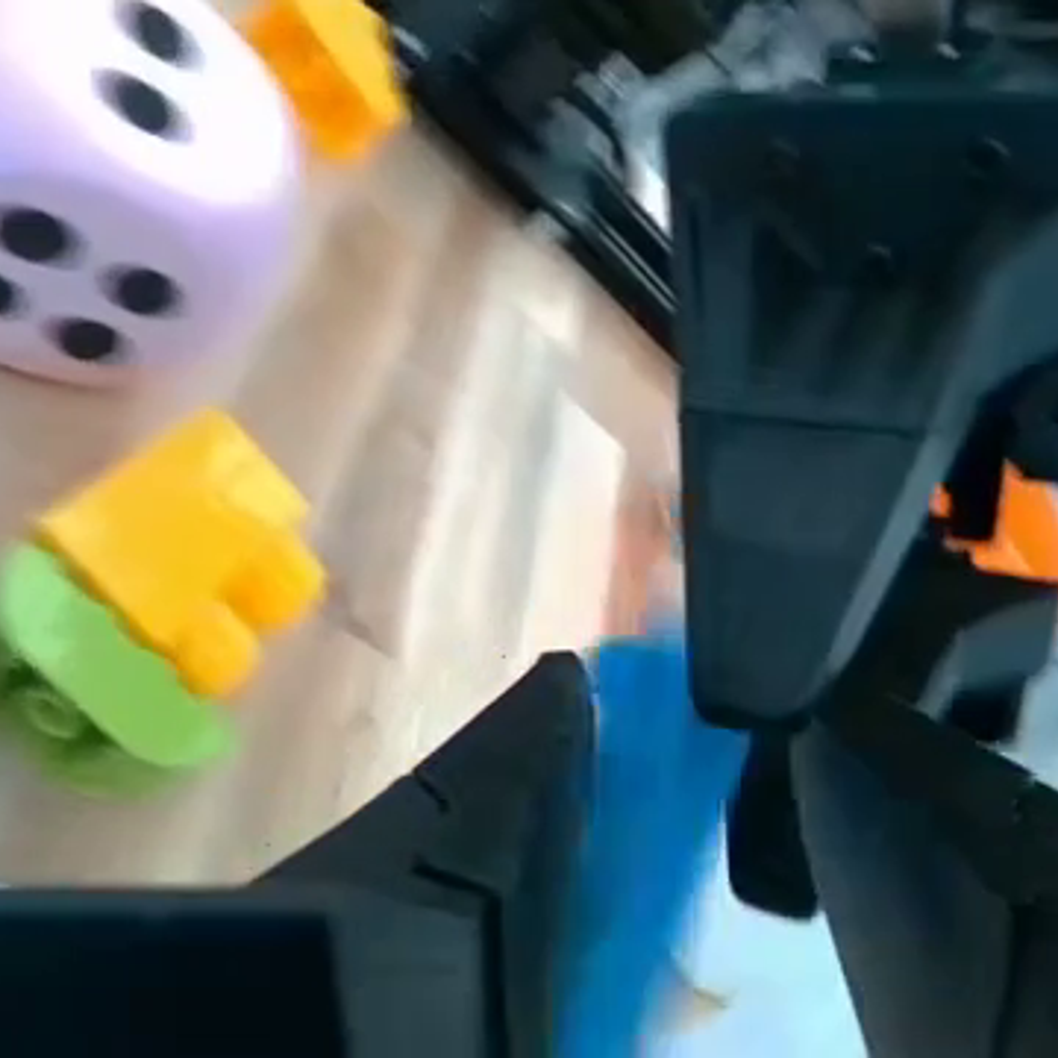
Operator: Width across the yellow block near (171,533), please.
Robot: 0.056 meters
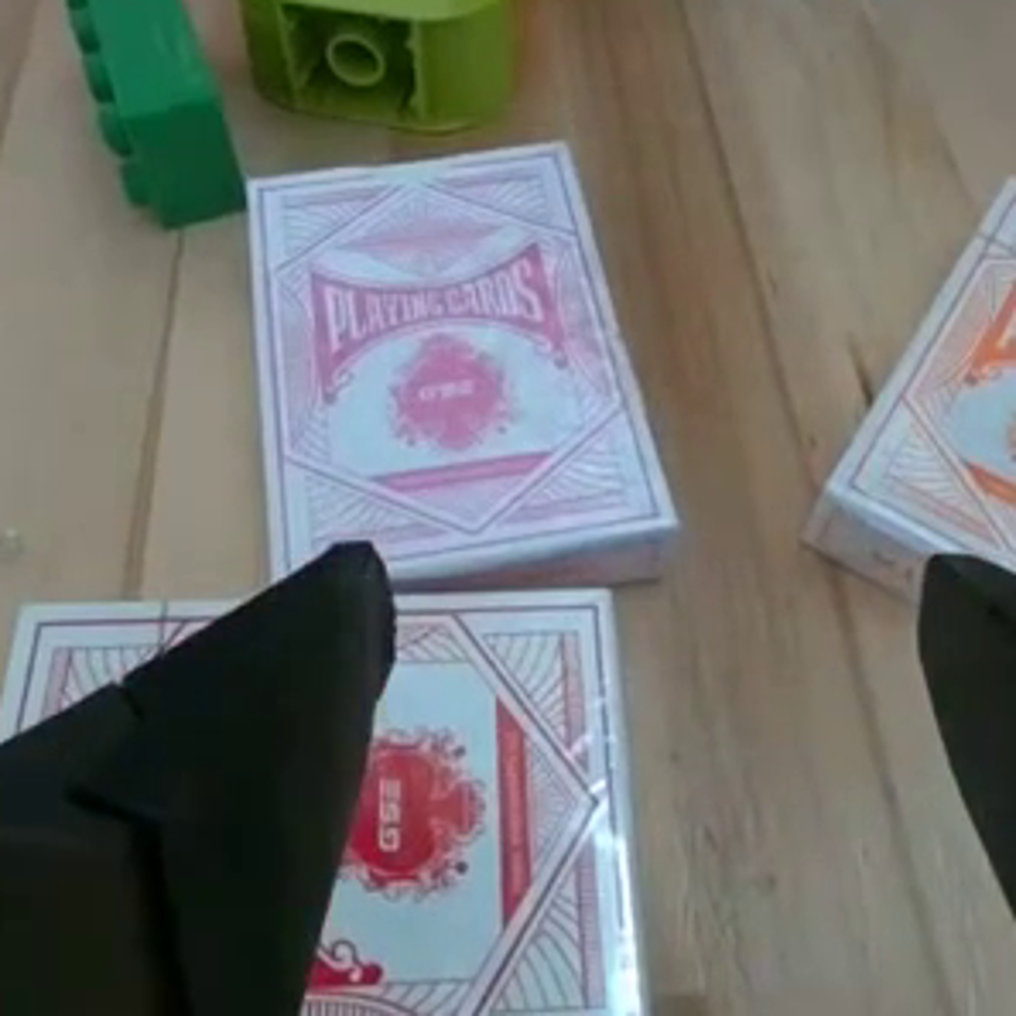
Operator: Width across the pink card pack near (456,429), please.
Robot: 0.064 meters
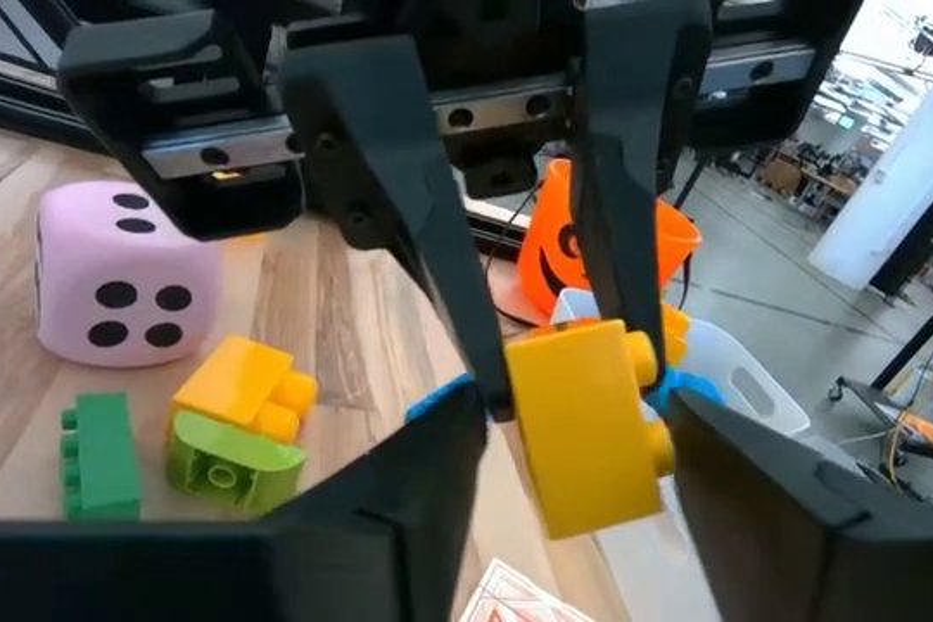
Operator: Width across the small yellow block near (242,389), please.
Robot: 0.062 meters
